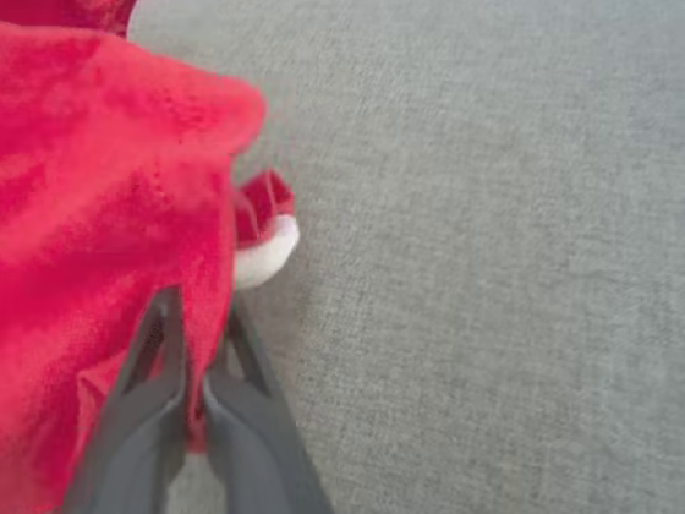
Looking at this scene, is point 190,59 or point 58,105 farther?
point 190,59

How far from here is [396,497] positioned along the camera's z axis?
113 mm

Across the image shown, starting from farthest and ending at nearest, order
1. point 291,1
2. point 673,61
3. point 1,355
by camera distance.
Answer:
1. point 291,1
2. point 673,61
3. point 1,355

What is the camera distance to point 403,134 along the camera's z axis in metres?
0.165

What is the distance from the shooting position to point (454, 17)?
0.200 meters

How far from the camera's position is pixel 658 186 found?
15.4cm

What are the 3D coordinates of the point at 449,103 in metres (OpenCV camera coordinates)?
(0.028, -0.042, 0.172)

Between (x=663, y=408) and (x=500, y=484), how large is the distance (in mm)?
34

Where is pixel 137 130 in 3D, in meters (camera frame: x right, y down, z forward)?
(-0.041, -0.025, 0.116)

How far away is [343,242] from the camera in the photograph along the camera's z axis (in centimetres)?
14.4

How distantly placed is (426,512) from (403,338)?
34 millimetres

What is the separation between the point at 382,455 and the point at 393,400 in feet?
0.036

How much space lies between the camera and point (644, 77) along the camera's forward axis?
178 millimetres

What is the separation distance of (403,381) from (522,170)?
6.4 centimetres

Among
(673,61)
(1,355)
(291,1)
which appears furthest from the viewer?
(291,1)

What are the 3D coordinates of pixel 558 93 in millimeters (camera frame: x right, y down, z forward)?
(57, -44, 175)

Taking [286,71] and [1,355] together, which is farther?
[286,71]

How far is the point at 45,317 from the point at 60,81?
0.161ft

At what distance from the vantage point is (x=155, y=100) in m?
0.116

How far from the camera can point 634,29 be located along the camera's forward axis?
194mm

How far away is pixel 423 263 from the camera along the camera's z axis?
14.1 cm

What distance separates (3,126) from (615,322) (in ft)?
0.431
